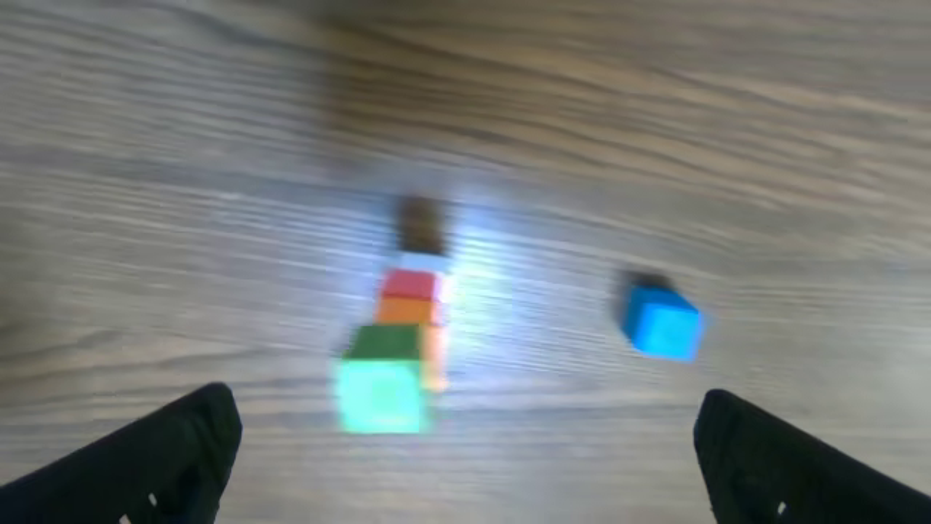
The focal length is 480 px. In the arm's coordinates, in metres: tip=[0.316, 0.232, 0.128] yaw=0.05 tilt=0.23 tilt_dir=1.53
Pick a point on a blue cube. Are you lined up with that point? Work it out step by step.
Blue cube: at (664, 322)
Where the gripper would land: (461, 252)
Error right in the picture ≈ 0.096 m
Error up in the picture ≈ -0.026 m
Picture right, in the arm's axes = (cos(yaw), sin(yaw)) = (cos(0.05), sin(0.05)) = (0.999, 0.050)
Picture up, in the arm's axes = (-sin(yaw), cos(yaw)) = (-0.050, 0.999)
Move = error right × picture right + error up × picture up = 0.096 × (0.999, 0.050) + (-0.026) × (-0.050, 0.999) = (0.097, -0.021) m
New position = tip + move = (0.316, 0.232) + (0.097, -0.021) = (0.413, 0.211) m
Distance to move = √(0.097² + (-0.021)²) = 0.099 m
Lined up (within 0.02 m)? 0.099 ≥ 0.02, so no
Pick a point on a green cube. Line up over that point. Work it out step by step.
Green cube: at (380, 392)
Where the gripper would land: (461, 252)
Error right in the picture ≈ -0.025 m
Error up in the picture ≈ -0.020 m
Picture right, in the arm's axes = (cos(yaw), sin(yaw)) = (cos(0.05), sin(0.05)) = (0.999, 0.050)
Picture up, in the arm's axes = (-sin(yaw), cos(yaw)) = (-0.050, 0.999)
Move = error right × picture right + error up × picture up = -0.025 × (0.999, 0.050) + (-0.020) × (-0.050, 0.999) = (-0.024, -0.021) m
New position = tip + move = (0.316, 0.232) + (-0.024, -0.021) = (0.292, 0.211) m
Distance to move = √((-0.024)² + (-0.021)²) = 0.032 m
Lined up before the move (within 0.02 m)? 0.032 ≥ 0.02, so no
